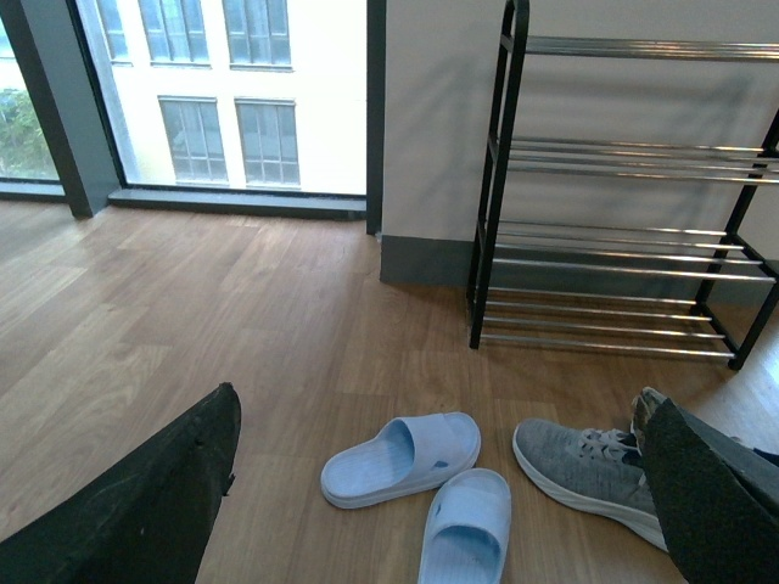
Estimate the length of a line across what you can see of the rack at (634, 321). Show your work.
True span ≈ 48.1 cm
Edge pixels: (483, 172), (748, 207)
Span in pixels = sqrt((748 - 483)^2 + (207 - 172)^2) = 267 px
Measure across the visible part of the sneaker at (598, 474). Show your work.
True span ≈ 11.7 cm
Edge pixels: (582, 510), (618, 431)
Span in pixels = sqrt((618 - 582)^2 + (510 - 431)^2) = 87 px
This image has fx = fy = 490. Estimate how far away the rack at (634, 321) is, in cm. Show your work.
Depth = focal length * true span / span in pixels = 490 * 48.1 / 267 = 88.3 cm
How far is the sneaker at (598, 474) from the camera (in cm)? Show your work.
Depth = focal length * true span / span in pixels = 490 * 11.7 / 87 = 65.9 cm
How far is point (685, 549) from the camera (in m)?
0.084
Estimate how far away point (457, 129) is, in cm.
87.9
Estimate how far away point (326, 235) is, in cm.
130.0
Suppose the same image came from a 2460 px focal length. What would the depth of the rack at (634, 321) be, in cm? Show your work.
Depth = focal length * true span / span in pixels = 2460 * 48.1 / 267 = 443.2 cm
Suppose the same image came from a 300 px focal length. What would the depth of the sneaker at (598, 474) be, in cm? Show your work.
Depth = focal length * true span / span in pixels = 300 * 11.7 / 87 = 40.3 cm
